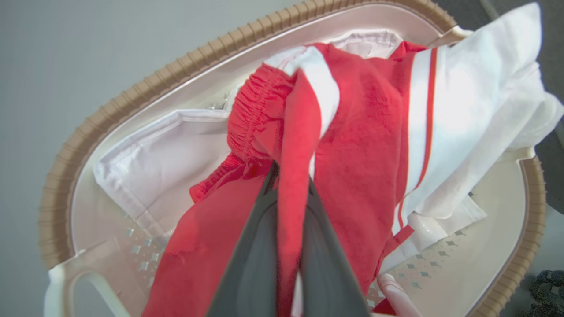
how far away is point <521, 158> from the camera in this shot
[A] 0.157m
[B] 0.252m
A
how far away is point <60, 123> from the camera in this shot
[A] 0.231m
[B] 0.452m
A
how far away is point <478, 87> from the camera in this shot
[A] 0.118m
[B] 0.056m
A
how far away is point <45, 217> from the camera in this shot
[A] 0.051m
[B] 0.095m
B
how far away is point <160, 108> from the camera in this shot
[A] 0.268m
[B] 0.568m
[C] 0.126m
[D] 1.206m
C
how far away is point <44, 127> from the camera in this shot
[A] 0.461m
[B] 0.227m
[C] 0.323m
B
